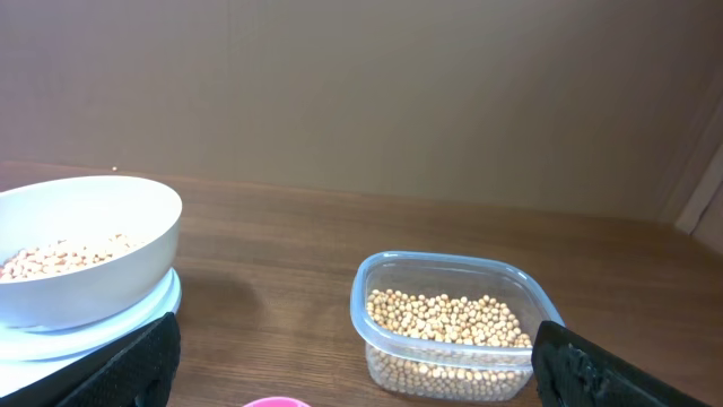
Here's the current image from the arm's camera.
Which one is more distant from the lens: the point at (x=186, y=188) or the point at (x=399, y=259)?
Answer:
the point at (x=186, y=188)
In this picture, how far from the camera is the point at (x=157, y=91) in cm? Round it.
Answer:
57 centimetres
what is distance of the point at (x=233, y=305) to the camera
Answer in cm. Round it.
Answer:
37 centimetres
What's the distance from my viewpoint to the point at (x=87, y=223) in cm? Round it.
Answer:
36 centimetres
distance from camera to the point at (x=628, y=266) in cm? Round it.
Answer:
50 centimetres
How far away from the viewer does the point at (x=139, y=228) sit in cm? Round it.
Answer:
37 centimetres
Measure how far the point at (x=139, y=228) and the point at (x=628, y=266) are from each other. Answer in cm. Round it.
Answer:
61 centimetres
